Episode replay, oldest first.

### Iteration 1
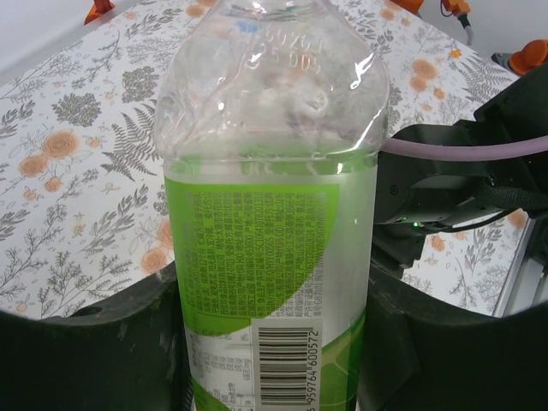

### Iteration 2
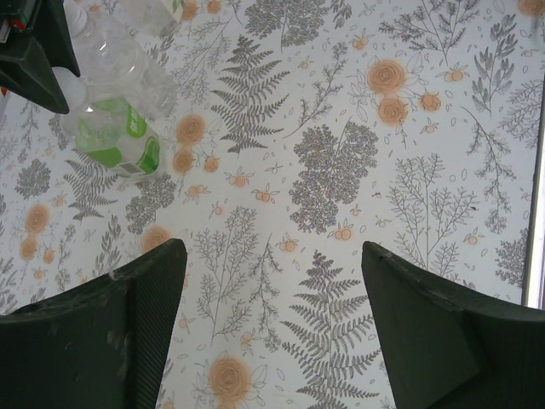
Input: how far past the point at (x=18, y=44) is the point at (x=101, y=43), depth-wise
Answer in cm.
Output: about 11.6 centimeters
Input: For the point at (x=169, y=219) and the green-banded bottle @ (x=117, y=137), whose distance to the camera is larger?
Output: the point at (x=169, y=219)
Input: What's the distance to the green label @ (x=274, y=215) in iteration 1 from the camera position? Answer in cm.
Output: about 7.1 centimeters
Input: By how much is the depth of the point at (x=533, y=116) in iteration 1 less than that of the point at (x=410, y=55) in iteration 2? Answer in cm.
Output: 16.3 centimeters
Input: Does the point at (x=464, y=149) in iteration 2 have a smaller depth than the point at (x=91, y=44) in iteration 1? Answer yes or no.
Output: yes
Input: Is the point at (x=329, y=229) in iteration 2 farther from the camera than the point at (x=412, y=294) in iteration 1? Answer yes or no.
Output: yes
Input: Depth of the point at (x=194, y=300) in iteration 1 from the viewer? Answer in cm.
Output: about 8.1 centimeters
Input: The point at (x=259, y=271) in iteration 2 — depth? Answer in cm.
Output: about 36.3 centimeters
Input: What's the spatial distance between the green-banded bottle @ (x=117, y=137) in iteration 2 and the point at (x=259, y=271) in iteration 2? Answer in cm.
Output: about 20.0 centimeters
